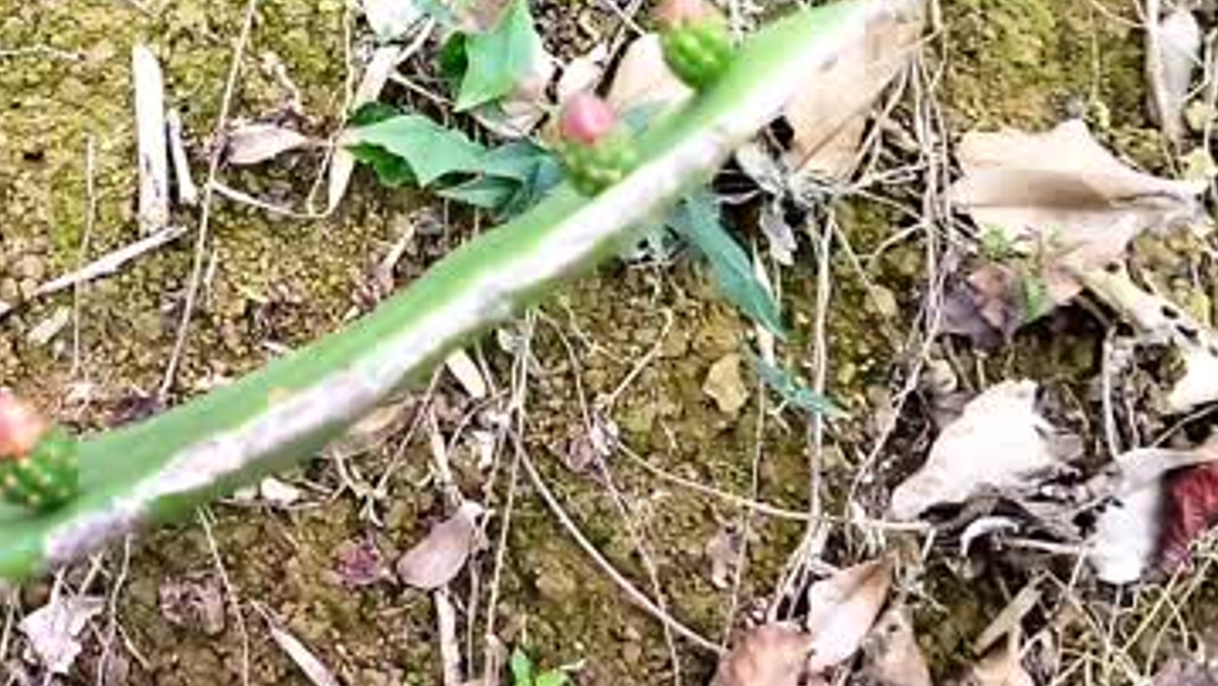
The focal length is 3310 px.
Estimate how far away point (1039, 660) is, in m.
0.929
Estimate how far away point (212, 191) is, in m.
0.939
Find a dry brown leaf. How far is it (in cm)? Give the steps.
Pixel: (1067, 195)
Edges: (961, 171), (1192, 215)
Size in pixels = √((1192 - 961)² + (215 - 171)²) = 235 px
Physical size ≈ 6.7 cm
Depth = focal length · physical size / size in pixels = 3310 · 6.7 / 235 = 94.4 cm
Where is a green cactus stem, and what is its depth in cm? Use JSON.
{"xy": [252, 409], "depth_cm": 64.1}
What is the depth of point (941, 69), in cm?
96.8
